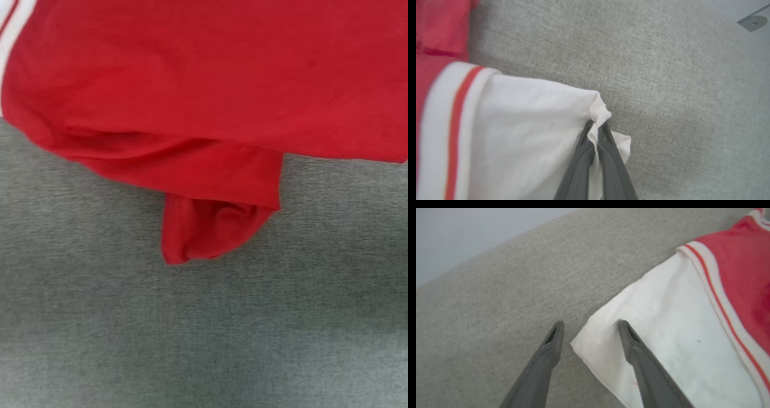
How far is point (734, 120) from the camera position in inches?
5.05

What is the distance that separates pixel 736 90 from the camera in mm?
131

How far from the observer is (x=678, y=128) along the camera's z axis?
0.115 meters

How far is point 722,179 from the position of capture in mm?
122

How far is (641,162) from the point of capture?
0.106 metres

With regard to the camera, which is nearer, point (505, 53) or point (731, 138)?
point (505, 53)

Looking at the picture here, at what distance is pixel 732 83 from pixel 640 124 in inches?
4.21

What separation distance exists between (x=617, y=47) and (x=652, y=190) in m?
0.116

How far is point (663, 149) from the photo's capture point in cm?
11.1

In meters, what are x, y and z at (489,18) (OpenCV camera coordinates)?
(-0.072, -0.056, 0.091)

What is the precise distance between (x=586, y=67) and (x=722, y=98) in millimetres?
132

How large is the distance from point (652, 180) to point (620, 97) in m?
0.070

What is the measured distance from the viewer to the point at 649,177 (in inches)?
4.15

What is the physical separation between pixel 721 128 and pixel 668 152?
64 millimetres

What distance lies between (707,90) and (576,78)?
0.390 ft

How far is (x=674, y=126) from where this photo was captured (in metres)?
0.114

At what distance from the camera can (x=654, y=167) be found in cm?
10.7

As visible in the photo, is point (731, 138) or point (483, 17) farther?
point (731, 138)

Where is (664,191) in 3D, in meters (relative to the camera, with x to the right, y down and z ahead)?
(0.059, 0.074, 0.107)

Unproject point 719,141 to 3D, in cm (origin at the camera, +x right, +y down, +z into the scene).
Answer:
(11.9, 3.9, 12.3)
